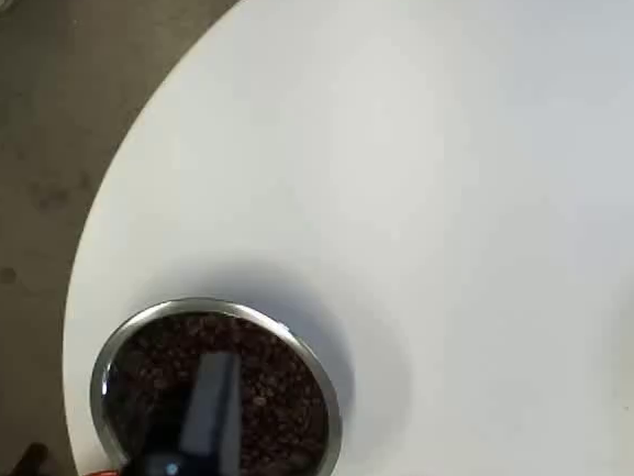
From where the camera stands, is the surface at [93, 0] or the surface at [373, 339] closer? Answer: The surface at [373, 339].
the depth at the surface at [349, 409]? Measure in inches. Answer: Approximately 27.2 inches.
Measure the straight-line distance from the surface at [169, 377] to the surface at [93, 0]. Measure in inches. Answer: The distance is about 39.2 inches.
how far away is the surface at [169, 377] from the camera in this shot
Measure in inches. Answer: 26.1 inches or so.
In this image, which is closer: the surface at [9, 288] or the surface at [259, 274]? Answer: It looks like the surface at [259, 274] is nearer.
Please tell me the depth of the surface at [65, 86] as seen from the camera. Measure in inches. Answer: It's roughly 59.6 inches from the lens.
